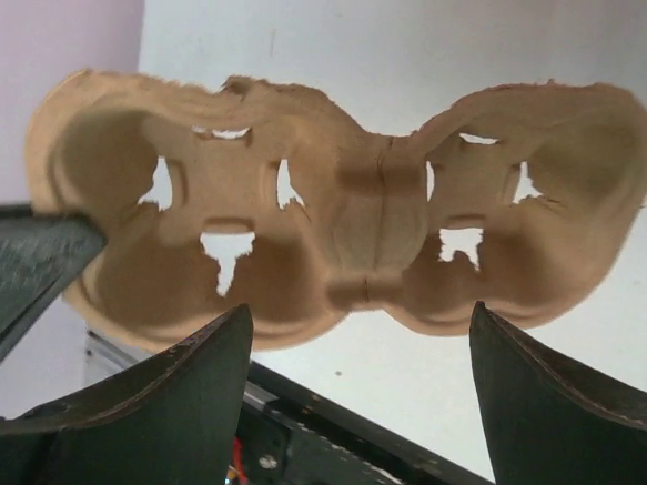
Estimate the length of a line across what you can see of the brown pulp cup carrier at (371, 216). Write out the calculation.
Actual span ≈ 21.2 cm
Opposite edges: (35, 207), (632, 224)
Span in pixels = √((632 − 35)² + (224 − 207)²) = 597 px
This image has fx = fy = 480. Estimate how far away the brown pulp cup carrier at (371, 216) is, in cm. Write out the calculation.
Depth = focal length × actual span / span in pixels = 480 × 21.2 / 597 = 17.0 cm
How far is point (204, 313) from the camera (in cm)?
18.1
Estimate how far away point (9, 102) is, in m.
0.560
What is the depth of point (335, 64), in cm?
42.4
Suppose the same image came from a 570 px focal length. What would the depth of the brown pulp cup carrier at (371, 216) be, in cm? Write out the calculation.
Depth = focal length × actual span / span in pixels = 570 × 21.2 / 597 = 20.2 cm
